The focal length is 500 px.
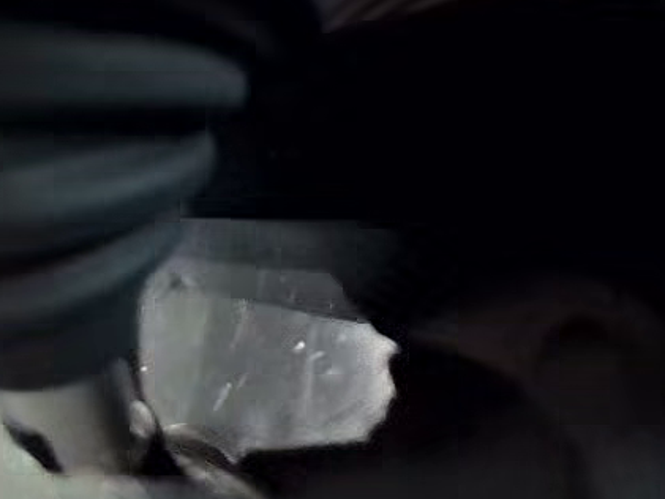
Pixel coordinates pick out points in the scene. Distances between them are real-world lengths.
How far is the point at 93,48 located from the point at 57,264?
38 millimetres

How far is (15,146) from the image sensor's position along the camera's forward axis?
0.093 m

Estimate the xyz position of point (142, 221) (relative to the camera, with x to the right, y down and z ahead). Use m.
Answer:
(-0.029, -0.004, 0.079)

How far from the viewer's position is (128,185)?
2.91 inches

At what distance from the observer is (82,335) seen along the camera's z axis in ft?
0.279

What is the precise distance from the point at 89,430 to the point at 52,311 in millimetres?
31

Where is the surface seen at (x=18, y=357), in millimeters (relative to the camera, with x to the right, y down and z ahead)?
(-53, 18, 83)

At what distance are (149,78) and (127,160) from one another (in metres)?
0.030

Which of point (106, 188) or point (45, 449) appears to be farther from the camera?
point (45, 449)

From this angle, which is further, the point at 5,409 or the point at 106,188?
the point at 5,409

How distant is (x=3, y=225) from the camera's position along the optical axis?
3.74 inches

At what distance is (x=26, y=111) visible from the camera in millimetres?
89

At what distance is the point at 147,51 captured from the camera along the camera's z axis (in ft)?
0.311

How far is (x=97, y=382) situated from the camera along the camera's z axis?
0.094 m

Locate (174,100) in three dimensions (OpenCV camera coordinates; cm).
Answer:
(-2.8, -2.6, 9.4)

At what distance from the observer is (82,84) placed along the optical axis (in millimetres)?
90

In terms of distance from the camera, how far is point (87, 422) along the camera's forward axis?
0.095 m
